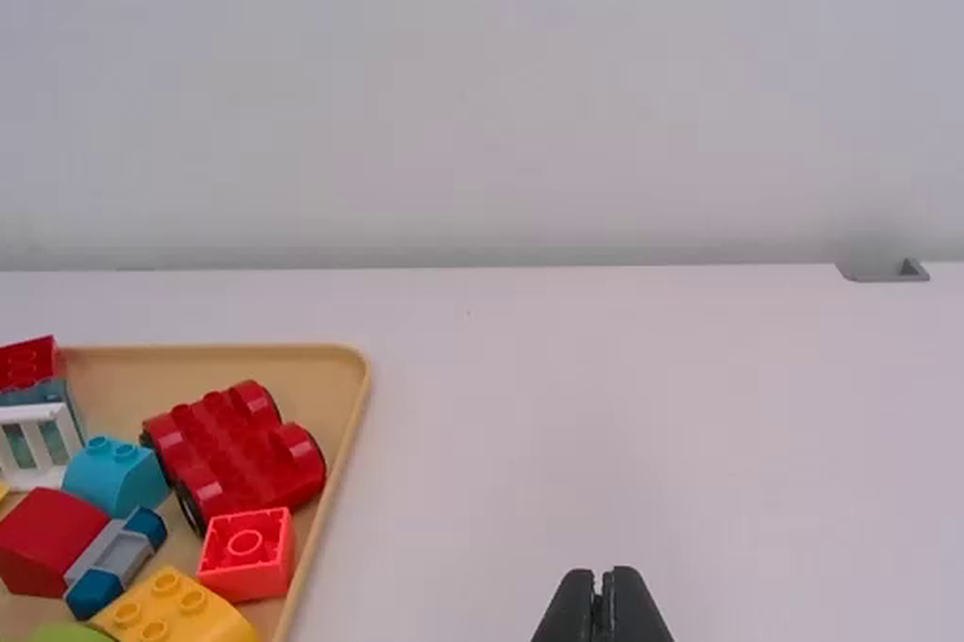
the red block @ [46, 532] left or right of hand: left
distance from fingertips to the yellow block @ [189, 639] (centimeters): 24.4
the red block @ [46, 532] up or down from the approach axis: down
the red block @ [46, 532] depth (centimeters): 30.4
